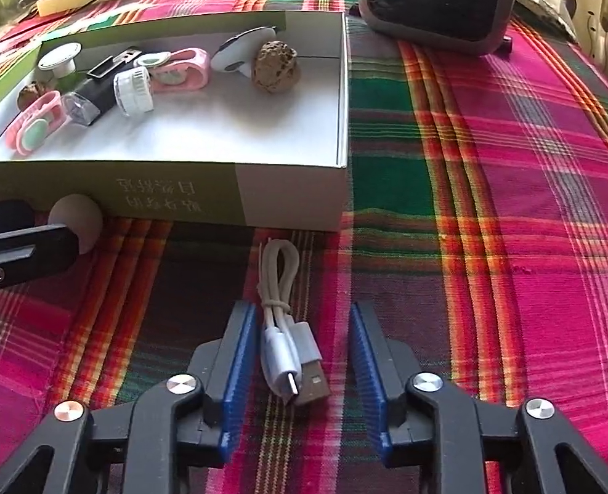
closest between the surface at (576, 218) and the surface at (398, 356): The surface at (398, 356).
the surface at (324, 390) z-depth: 11.3 centimetres.
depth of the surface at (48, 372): 11.7 centimetres.
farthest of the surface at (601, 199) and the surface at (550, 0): The surface at (550, 0).
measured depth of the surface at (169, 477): 5.4 centimetres.
